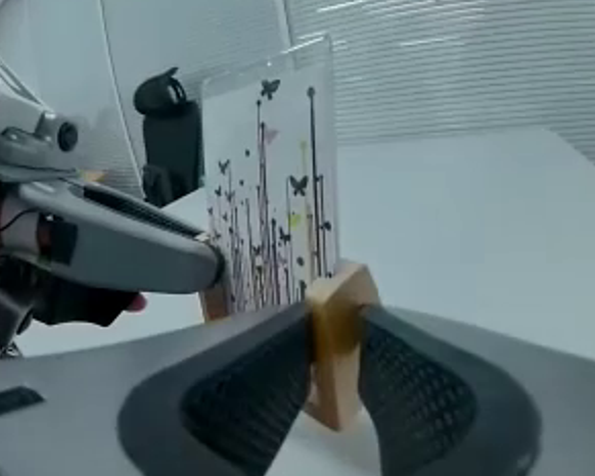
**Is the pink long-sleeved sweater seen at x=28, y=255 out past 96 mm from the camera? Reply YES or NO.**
I'd need a view that shows the pink long-sleeved sweater, and this one doesn't.

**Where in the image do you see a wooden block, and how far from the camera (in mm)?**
x=342, y=340, 122 mm

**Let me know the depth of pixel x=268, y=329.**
Roughly 109 mm.

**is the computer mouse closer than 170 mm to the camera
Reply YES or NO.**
There isn't a computer mouse in this view.

